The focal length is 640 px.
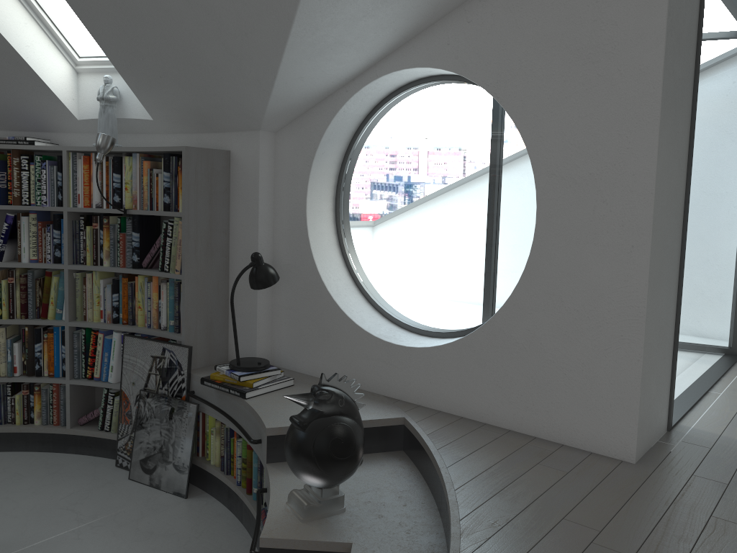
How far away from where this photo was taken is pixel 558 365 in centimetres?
290

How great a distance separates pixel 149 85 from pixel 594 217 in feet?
8.81

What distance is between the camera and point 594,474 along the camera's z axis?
260 centimetres

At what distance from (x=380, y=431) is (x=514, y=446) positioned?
0.67 m

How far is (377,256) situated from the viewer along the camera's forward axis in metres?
24.1

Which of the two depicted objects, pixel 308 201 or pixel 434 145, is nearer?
pixel 308 201

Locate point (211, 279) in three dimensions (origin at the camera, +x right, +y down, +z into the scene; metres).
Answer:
(-0.99, 0.14, 4.01)

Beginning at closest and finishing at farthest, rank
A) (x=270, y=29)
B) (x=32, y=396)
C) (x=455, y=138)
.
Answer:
(x=270, y=29) → (x=32, y=396) → (x=455, y=138)

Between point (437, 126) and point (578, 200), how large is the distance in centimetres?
3188

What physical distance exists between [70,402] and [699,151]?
25.4 metres

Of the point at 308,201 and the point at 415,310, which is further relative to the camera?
the point at 415,310

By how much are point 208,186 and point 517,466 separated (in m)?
2.43

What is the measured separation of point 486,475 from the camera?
100 inches

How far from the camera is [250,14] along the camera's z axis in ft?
9.50

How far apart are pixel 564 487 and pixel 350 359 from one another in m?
1.52

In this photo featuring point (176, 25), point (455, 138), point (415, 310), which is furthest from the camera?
point (455, 138)

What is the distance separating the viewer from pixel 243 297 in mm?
4045

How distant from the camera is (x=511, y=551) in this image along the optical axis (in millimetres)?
2006

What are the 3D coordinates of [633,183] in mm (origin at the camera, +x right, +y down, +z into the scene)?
(1103, -308, 2654)

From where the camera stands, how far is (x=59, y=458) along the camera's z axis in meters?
4.23

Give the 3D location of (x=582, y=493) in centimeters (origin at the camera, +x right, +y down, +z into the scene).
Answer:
(81, 90, 242)

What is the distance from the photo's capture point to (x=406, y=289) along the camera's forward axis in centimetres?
2380
